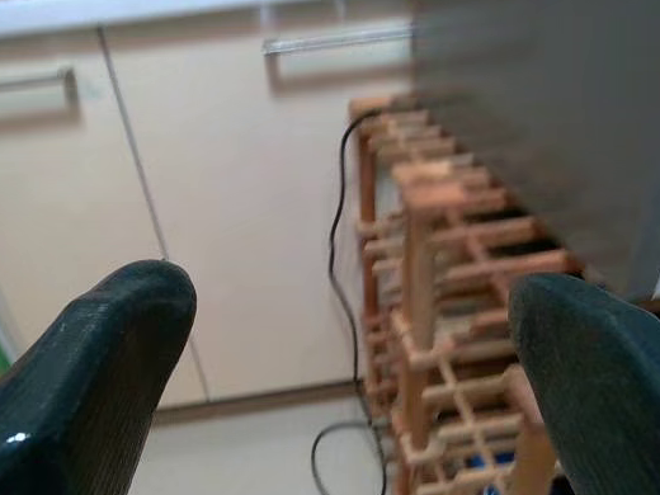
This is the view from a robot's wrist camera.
(1) I'd like to know which is nearer the camera: the spot at pixel (x=513, y=325) or the spot at pixel (x=15, y=279).
Solution: The spot at pixel (x=513, y=325)
(2) I'd like to know which is nearer the camera: the spot at pixel (x=32, y=71) or the spot at pixel (x=321, y=381).
Solution: The spot at pixel (x=32, y=71)
(3) I'd like to know which is nearer the camera: the spot at pixel (x=409, y=286) or the spot at pixel (x=171, y=212).
Solution: The spot at pixel (x=409, y=286)
(4) Could you estimate how far the spot at pixel (x=201, y=210) is from the camera (cm)?
Solution: Approx. 71.5 cm
